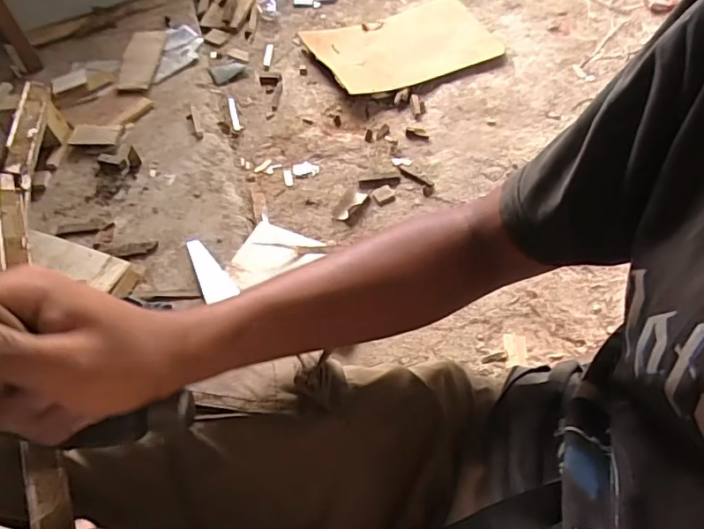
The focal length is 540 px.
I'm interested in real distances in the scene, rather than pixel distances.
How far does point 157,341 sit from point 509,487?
24.9cm

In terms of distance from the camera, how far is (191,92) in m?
1.640

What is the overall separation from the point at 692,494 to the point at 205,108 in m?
1.560

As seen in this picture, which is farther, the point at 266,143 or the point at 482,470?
the point at 266,143

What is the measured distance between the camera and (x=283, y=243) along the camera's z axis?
1.247 meters

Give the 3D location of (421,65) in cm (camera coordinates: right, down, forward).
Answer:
(22.3, -63.0, 172.1)

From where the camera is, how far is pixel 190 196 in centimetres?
137.9

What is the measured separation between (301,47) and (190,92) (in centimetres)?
38.7

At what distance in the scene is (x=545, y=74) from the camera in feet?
5.188

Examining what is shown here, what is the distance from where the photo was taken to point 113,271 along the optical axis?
4.102 feet

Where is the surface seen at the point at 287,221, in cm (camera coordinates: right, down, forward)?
(-15.7, -10.5, 133.7)

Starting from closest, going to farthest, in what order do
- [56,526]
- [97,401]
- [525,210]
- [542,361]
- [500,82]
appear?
[97,401]
[56,526]
[525,210]
[542,361]
[500,82]

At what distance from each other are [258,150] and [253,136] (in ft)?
0.194

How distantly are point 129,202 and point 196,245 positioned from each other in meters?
0.266

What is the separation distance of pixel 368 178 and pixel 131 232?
0.590m

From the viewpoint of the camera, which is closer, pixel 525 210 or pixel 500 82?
pixel 525 210

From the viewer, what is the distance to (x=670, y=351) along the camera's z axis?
0.817ft

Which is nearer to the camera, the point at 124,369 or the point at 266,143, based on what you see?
the point at 124,369

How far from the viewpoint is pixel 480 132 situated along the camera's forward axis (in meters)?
1.474

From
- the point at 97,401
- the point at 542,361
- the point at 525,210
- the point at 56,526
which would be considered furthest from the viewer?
the point at 542,361

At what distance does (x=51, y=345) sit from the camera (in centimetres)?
23.7

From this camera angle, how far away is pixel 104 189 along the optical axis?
1.428 meters

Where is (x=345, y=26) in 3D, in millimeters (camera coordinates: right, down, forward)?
(-18, -783, 1804)
